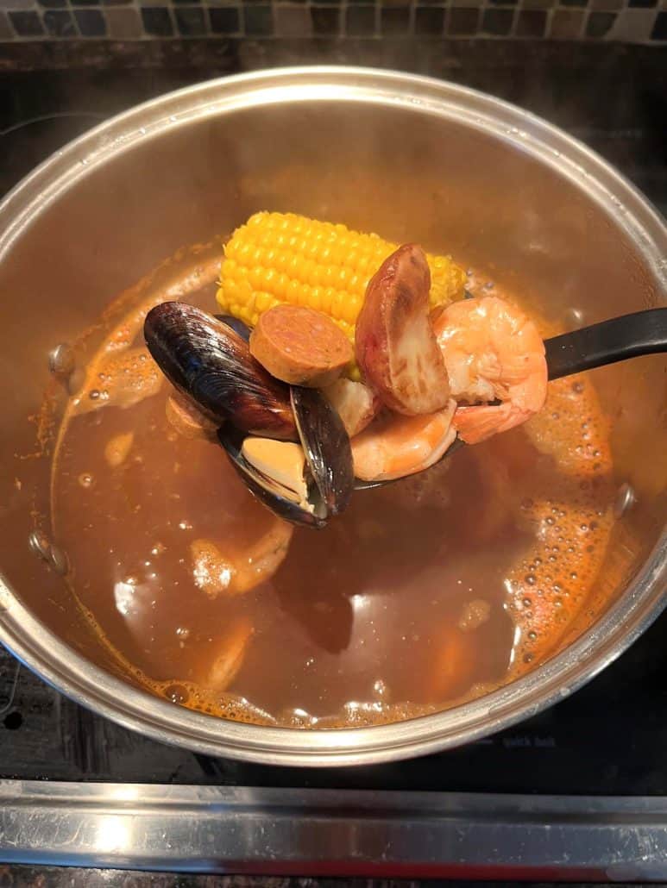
Input: Give the depth of the corn on the cob seen at (x=312, y=269) relative to the camera. Reply in plain English.
Output: The depth of the corn on the cob seen at (x=312, y=269) is 0.362 metres.
Input: Tell me the distance between the camera and the cooked shrimp seen at (x=491, y=365). Reply in plain English.
Output: Looking through the camera, the cooked shrimp seen at (x=491, y=365) is about 0.340 metres away.
Input: What's the z-distance of the sliced sausage seen at (x=300, y=346) from the camera? Reply in plain English.
Output: By my estimate, the sliced sausage seen at (x=300, y=346) is 0.310 metres from the camera.
Input: Estimate depth: the spot at pixel (x=649, y=261). Reply in plain English.
Output: The spot at pixel (x=649, y=261) lies at roughly 0.355 metres from the camera.
Input: how far away is the cooked shrimp seen at (x=491, y=365) from the corn on the cob seen at (x=312, y=269)
Reply in plain English.
Output: The distance from the corn on the cob seen at (x=312, y=269) to the cooked shrimp seen at (x=491, y=365) is 0.079 metres.
Input: Give the depth of the spot at pixel (x=632, y=372) relative to the camera. Reply in plain English.
Output: The z-distance from the camera to the spot at pixel (x=632, y=372) is 0.386 metres.
Input: How long would a straight line from the sliced sausage seen at (x=300, y=346) to the spot at pixel (x=663, y=14) be? Reply in plain English.
Output: The direct distance between the sliced sausage seen at (x=300, y=346) and the spot at pixel (x=663, y=14) works out to 0.264 metres.
